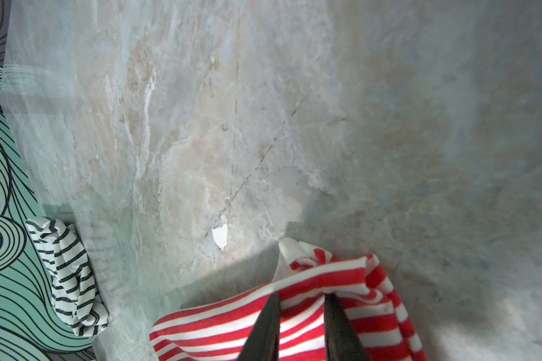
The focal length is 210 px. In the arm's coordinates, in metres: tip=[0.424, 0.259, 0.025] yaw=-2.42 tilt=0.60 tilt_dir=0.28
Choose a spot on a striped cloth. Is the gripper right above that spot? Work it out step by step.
Striped cloth: pixel (198, 338)
Spot straight below the gripper: (298, 305)
Offset right in the image ≈ -0.090 m
Offset up in the image ≈ -0.071 m
Image right, in the arm's axes = (cos(yaw), sin(yaw)) = (cos(-2.42), sin(-2.42)) = (-0.751, -0.661)
Image up, in the arm's axes = (-sin(yaw), cos(yaw)) = (0.661, -0.751)
Move = offset right × image right + offset up × image up = -0.090 × (-0.751, -0.661) + (-0.071) × (0.661, -0.751) = (0.021, 0.113) m
Target = tip + move = (0.424, 0.259) + (0.021, 0.113) = (0.445, 0.372) m
Length of the move = √(0.021² + 0.113²) = 0.115 m
Lined up (within 0.02 m)? 0.115 ≥ 0.02, so no
